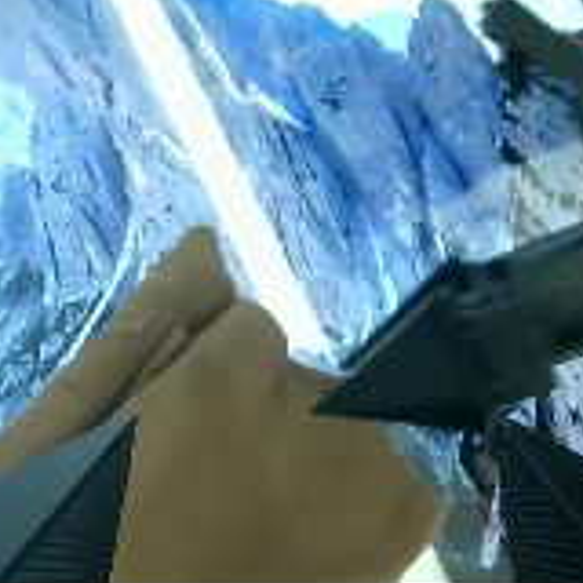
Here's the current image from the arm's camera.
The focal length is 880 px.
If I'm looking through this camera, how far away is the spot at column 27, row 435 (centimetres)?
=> Approximately 35.6 centimetres.
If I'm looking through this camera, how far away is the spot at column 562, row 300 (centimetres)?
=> Approximately 32.0 centimetres.
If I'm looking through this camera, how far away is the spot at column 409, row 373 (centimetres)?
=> Approximately 33.2 centimetres.
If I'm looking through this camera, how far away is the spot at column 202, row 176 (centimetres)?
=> Approximately 48.5 centimetres.
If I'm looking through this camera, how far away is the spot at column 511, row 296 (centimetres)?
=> Approximately 32.5 centimetres.
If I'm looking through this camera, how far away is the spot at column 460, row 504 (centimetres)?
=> Approximately 48.9 centimetres.
